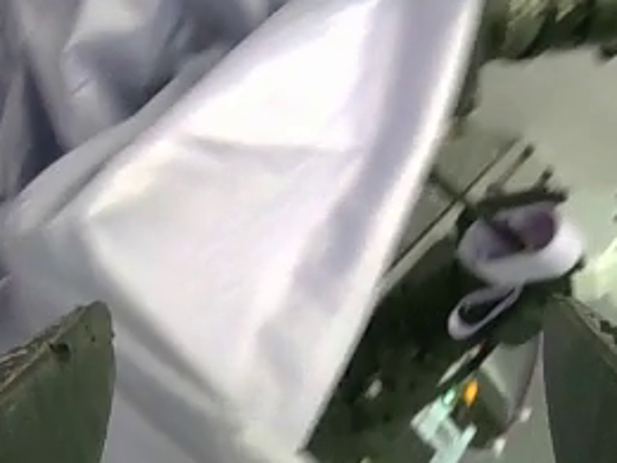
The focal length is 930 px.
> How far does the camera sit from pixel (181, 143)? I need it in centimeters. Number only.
20.6
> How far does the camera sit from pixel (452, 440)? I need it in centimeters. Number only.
66.3
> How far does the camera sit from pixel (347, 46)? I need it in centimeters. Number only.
23.5
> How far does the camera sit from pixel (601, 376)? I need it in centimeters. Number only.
11.4
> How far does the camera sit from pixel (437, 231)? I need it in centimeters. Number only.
76.5
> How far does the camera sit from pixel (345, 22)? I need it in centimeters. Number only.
23.5
